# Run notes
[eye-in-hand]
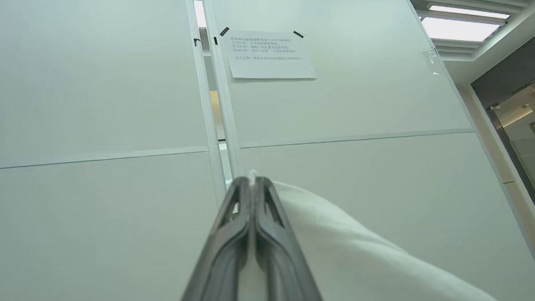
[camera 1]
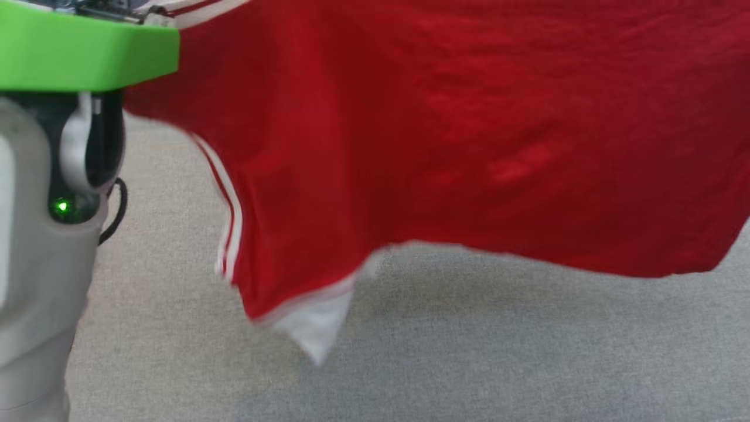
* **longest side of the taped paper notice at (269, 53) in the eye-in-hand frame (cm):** 24.9
